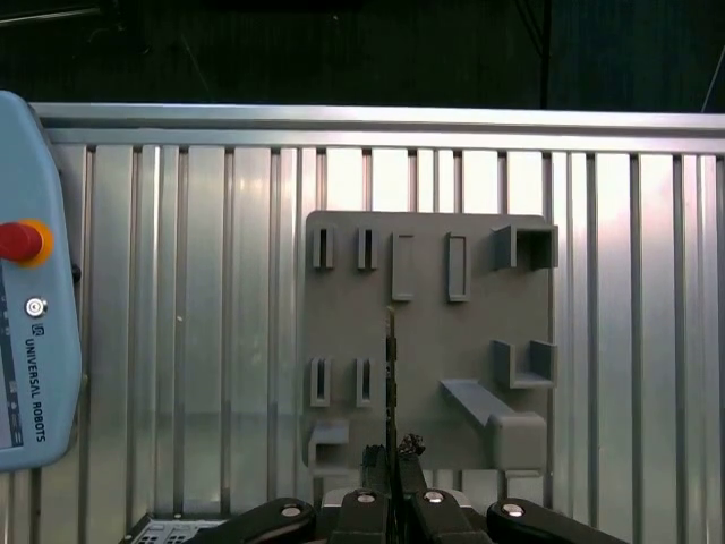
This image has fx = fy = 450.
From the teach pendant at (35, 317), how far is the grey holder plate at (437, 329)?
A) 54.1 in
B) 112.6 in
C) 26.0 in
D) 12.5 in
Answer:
D) 12.5 in
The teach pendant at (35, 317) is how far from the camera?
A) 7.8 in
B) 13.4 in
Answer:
B) 13.4 in
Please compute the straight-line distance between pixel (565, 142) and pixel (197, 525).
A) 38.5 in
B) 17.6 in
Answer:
B) 17.6 in
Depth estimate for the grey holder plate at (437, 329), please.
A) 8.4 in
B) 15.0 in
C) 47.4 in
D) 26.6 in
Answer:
B) 15.0 in
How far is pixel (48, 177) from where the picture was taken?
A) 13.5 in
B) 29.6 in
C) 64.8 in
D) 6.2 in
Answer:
A) 13.5 in
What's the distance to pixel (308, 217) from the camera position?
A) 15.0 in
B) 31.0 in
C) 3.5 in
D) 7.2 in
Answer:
A) 15.0 in
